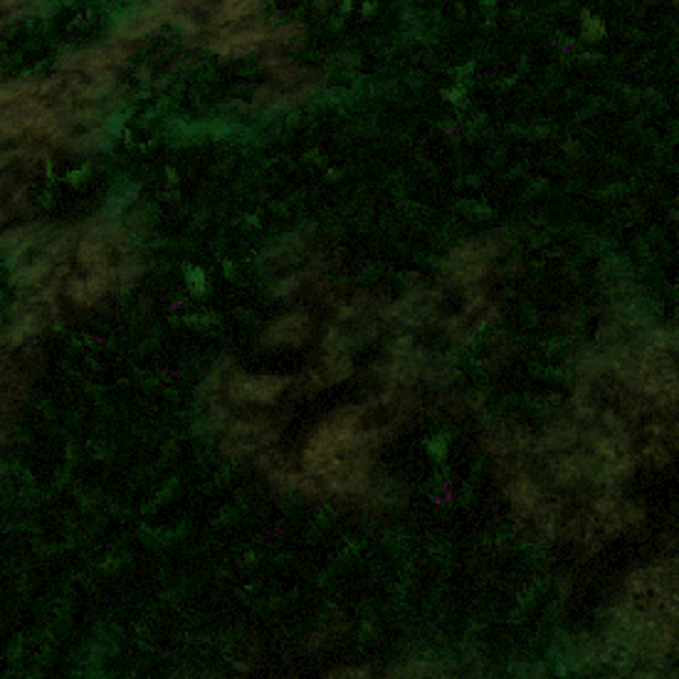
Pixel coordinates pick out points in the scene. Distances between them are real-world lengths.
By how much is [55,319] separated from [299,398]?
7.21ft

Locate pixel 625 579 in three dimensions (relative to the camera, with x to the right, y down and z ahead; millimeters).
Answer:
(1598, 1302, 4971)

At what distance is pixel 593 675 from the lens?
4773mm

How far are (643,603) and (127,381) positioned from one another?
3.78 meters

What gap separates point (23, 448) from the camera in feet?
21.0

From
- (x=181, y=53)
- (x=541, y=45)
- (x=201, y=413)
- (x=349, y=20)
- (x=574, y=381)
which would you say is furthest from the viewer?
(x=181, y=53)

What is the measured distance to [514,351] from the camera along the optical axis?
5854mm

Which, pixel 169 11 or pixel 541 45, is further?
pixel 169 11

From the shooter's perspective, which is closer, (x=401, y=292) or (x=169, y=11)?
(x=401, y=292)

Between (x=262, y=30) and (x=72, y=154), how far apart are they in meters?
2.57

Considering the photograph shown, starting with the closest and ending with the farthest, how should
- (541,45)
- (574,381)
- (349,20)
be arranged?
(574,381)
(541,45)
(349,20)

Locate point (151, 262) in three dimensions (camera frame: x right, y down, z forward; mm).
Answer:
(-1751, -733, 7147)

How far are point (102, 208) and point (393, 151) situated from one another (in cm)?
298

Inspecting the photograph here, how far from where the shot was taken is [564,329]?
19.1 feet

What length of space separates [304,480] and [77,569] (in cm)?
170

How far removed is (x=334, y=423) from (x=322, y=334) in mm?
766

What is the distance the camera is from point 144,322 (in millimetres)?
6727

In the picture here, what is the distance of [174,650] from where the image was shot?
17.5ft

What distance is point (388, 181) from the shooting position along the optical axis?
6.92m

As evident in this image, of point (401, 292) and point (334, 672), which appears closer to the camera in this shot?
point (334, 672)

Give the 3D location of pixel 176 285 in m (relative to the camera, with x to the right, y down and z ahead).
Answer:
(-1.42, -0.50, 6.71)

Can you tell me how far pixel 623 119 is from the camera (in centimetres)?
671

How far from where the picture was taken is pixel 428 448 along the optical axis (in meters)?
5.16
